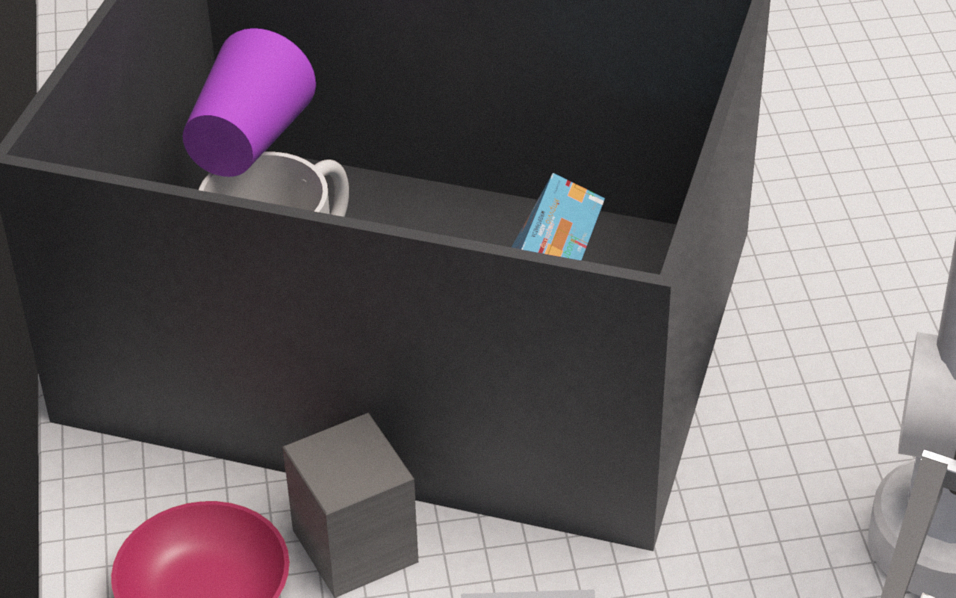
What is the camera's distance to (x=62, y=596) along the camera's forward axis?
4.023ft

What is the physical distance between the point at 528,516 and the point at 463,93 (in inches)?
12.94

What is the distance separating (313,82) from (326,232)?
0.861 ft

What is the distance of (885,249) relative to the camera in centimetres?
143.6

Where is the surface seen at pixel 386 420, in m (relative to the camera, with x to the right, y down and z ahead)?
(-0.055, 0.073, 1.232)

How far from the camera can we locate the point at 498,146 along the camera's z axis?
1453mm

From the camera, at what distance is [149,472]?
129.6cm

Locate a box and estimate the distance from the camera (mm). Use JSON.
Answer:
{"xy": [352, 504], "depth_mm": 1174}

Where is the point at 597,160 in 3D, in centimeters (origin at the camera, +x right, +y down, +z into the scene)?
(8.3, -9.7, 143.5)

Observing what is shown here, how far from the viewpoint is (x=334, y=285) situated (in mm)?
1166

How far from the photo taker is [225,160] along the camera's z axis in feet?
4.367

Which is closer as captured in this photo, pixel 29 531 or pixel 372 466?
pixel 372 466

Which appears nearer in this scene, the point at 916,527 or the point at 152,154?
the point at 916,527

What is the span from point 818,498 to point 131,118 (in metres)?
0.507

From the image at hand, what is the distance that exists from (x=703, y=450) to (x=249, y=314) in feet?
1.007

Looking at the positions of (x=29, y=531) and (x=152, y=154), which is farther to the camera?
(x=29, y=531)

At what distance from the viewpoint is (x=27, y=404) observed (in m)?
2.333

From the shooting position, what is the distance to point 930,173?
58.85 inches
